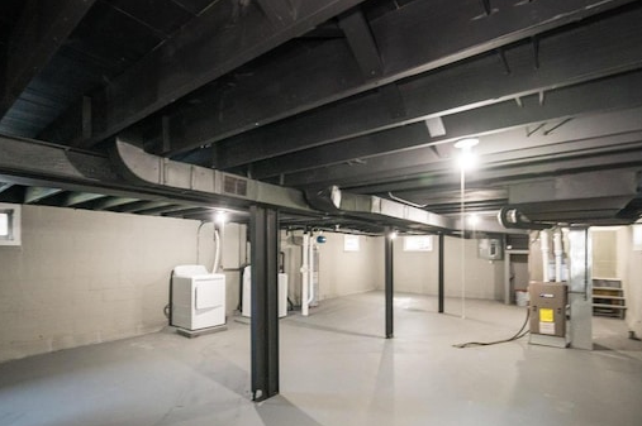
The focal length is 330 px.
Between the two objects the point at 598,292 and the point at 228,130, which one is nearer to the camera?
the point at 228,130

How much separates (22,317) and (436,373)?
4757 mm

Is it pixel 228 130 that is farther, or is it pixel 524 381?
pixel 524 381

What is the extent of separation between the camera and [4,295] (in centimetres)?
343

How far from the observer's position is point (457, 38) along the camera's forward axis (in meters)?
1.01

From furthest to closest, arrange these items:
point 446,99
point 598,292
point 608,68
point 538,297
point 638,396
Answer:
point 598,292
point 538,297
point 638,396
point 446,99
point 608,68

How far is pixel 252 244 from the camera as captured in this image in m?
2.85

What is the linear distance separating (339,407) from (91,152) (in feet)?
8.47

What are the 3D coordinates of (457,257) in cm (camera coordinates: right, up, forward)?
(371, -124, 928)

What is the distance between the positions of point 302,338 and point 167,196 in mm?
3059

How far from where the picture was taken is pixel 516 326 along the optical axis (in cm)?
581

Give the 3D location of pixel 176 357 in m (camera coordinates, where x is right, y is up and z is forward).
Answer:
(-1.75, -1.74, 3.73)

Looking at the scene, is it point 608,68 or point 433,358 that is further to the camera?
point 433,358

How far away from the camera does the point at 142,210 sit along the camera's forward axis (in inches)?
183

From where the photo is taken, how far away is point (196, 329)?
4.66 metres

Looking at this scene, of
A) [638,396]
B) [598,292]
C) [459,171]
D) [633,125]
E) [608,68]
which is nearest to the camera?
[608,68]

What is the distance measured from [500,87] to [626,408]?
3.18 metres

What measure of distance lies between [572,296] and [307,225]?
13.8 feet

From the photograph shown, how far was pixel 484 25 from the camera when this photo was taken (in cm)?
97

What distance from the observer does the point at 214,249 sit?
5.82 m

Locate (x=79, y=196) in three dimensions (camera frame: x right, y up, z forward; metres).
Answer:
(-2.80, 0.19, 3.56)

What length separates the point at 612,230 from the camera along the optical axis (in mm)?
7326

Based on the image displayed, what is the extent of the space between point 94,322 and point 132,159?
3603mm
